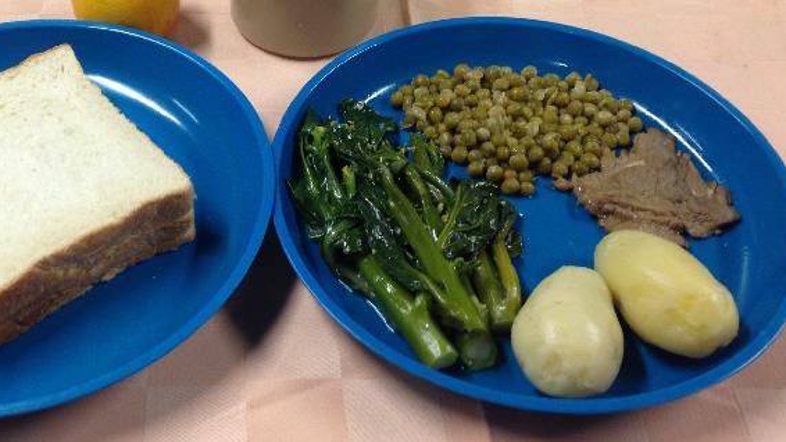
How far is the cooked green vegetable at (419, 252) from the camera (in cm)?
40.7
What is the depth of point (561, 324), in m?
0.352
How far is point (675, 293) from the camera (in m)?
0.367
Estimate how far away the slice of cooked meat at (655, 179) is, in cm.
43.9
